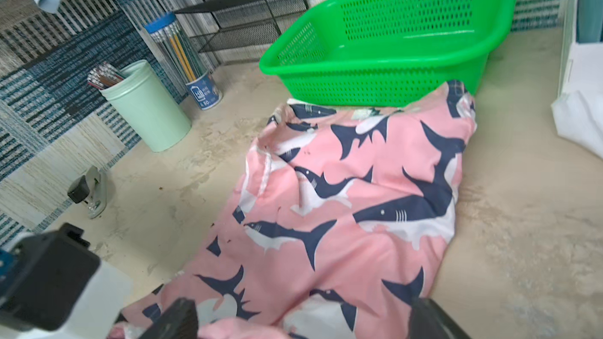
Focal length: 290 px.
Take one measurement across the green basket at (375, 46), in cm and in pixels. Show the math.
Actual size ≈ 35.0 cm
Edges: (263, 72), (511, 20)
Size in pixels = √((511 - 263)² + (72 - 20)²) = 253 px
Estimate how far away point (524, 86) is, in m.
0.382
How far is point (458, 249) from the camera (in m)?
0.273
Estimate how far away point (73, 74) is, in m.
0.665
